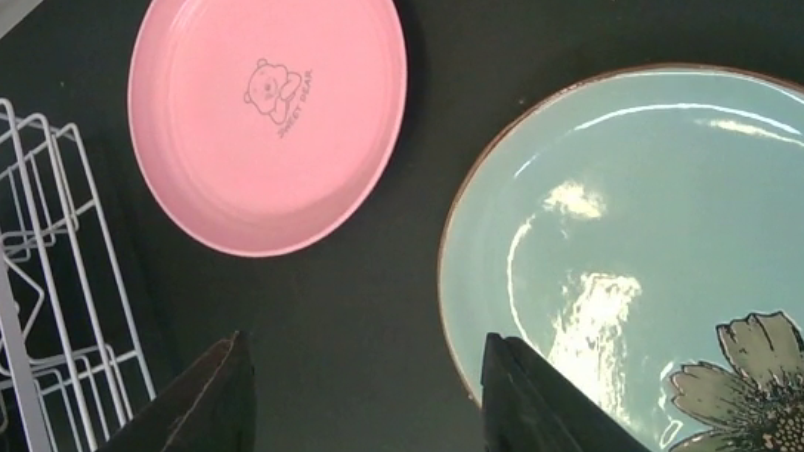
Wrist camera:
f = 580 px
Prompt: distance left right from fingers to the pink plate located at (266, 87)? Answer in a sentence.
Response: Measured sideways from the fingers, the position of the pink plate is 6.1 cm to the left.

Prompt: Would the hand remain short of the pink plate following a 63 cm forward move along its axis? Reply YES or NO.
Response: NO

